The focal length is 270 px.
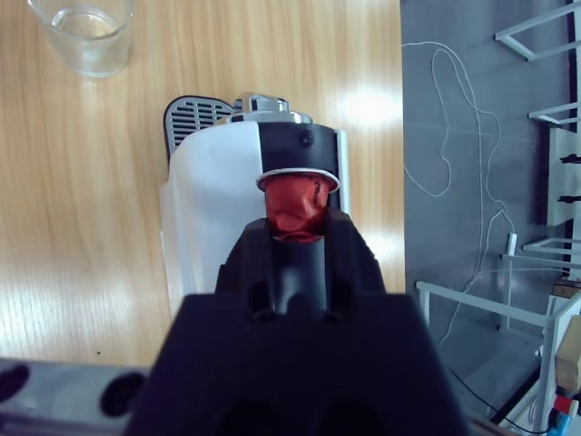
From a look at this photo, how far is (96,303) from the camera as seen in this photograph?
10.85 inches

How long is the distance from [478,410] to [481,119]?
256.1cm

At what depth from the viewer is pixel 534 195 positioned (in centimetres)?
271.4

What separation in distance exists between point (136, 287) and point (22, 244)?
10.6 cm

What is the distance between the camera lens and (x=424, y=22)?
1.630m

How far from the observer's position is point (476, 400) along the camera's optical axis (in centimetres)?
240.1

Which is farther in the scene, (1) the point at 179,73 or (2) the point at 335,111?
(2) the point at 335,111

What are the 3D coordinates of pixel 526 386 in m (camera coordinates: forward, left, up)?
(2.958, -2.573, -1.749)

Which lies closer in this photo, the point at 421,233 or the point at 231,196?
the point at 231,196

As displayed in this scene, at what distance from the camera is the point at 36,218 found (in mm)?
245

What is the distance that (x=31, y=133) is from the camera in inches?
9.37

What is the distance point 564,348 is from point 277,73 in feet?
5.120

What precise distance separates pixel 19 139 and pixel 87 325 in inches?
7.35

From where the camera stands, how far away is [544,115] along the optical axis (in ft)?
8.439

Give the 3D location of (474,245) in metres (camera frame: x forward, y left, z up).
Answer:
(2.139, -1.401, -0.113)

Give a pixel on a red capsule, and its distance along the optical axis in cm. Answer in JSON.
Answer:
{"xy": [298, 203], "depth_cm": 11.1}

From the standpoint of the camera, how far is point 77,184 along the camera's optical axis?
0.260 m
